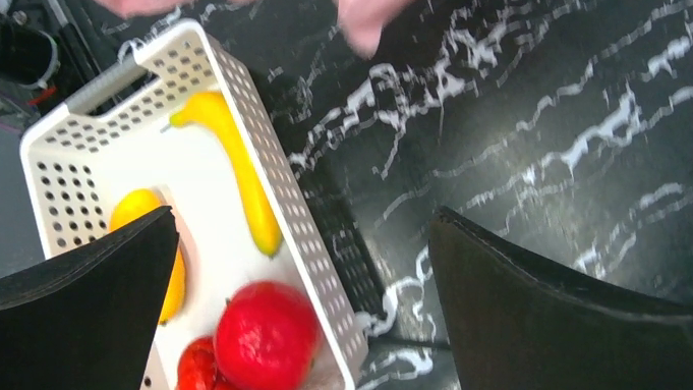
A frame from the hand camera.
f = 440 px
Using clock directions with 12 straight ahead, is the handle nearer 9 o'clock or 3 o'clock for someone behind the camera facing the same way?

9 o'clock

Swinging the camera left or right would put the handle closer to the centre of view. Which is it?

left

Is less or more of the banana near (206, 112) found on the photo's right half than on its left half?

less

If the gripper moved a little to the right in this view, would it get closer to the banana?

no

